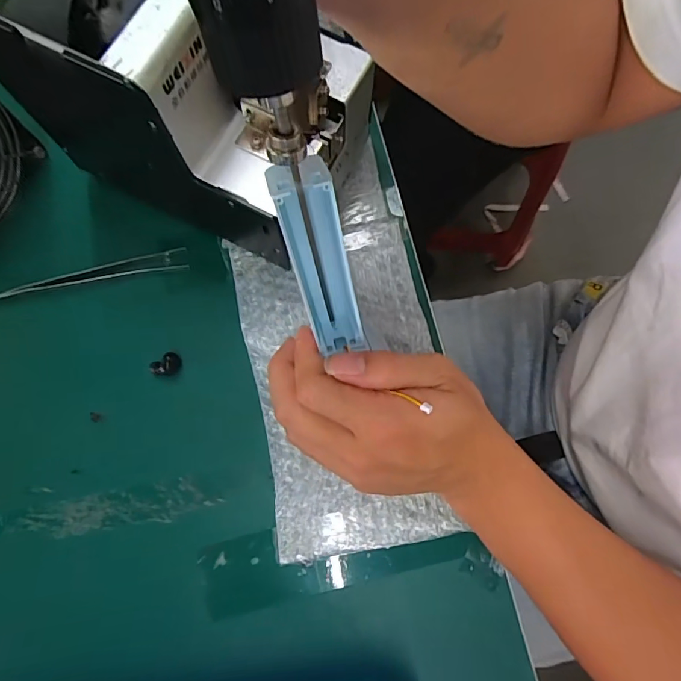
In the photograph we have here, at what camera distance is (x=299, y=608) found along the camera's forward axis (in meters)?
0.273

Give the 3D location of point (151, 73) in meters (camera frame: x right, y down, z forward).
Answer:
(-0.081, -0.115, 0.198)

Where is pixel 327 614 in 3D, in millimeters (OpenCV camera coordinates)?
(-8, 168, 273)

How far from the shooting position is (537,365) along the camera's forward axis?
0.439 metres

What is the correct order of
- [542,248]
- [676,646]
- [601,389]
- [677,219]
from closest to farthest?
[676,646] → [677,219] → [601,389] → [542,248]

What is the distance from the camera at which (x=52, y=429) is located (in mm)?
304

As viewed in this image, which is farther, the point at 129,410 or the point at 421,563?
the point at 129,410

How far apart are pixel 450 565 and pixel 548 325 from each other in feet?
0.892

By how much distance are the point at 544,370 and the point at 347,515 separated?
254 millimetres

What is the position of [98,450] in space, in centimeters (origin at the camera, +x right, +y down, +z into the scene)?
(-16.1, 7.4, 30.0)

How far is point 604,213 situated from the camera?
1.021 metres

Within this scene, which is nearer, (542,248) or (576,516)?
(576,516)

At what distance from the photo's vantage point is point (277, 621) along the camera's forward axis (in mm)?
272

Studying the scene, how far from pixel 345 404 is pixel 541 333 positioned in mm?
308

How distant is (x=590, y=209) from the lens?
1.022m

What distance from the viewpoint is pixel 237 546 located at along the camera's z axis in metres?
0.285

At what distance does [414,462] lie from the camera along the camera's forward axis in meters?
0.232

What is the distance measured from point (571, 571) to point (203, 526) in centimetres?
22.1

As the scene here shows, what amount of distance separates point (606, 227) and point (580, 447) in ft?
2.885

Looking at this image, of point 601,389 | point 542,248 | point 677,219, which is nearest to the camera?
point 677,219

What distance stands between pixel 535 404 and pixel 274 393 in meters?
0.291

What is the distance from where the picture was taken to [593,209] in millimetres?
1021
